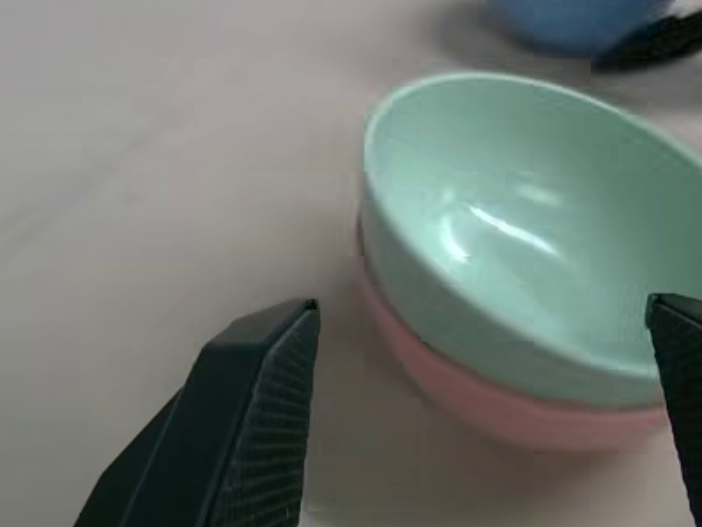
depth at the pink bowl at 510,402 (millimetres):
184
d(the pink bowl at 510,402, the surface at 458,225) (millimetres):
96
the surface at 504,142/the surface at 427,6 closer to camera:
surface at 504,142
